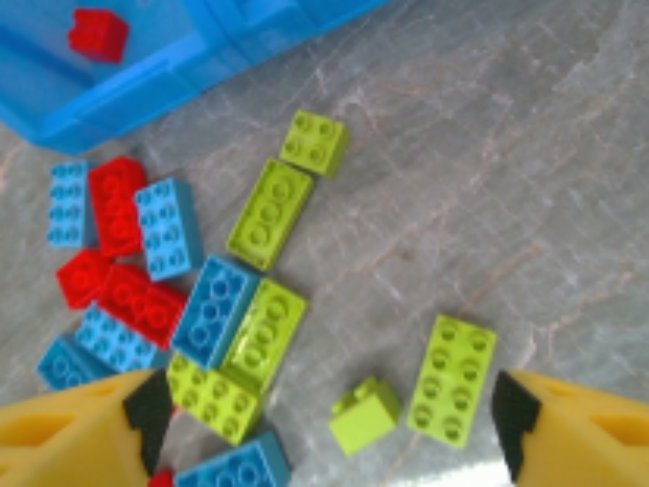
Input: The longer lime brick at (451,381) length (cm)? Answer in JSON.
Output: {"result_cm": 6.4}
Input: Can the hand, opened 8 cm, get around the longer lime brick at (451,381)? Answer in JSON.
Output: {"result": true}
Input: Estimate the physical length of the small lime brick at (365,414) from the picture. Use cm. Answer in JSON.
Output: {"result_cm": 4.2}
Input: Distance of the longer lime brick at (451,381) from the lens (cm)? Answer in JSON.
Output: {"result_cm": 20.9}
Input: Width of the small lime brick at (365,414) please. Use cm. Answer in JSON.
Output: {"result_cm": 2.8}
